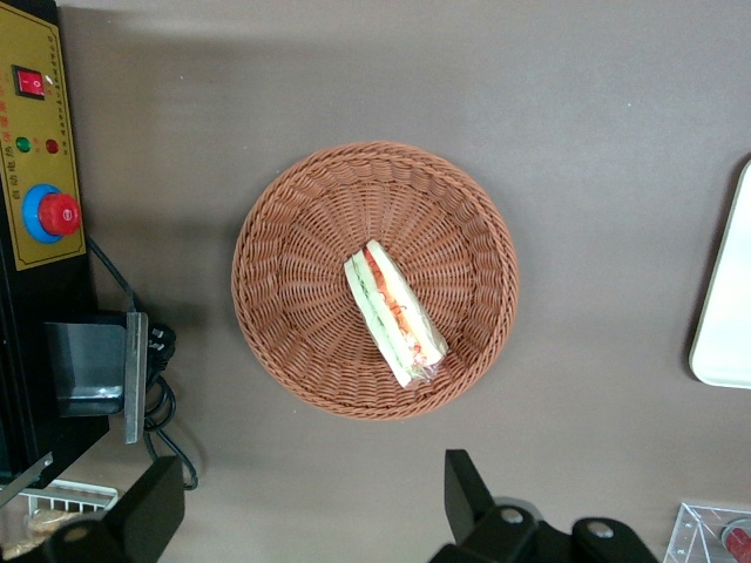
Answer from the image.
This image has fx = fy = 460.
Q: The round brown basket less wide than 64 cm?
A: Yes
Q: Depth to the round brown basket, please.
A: 48.4 cm
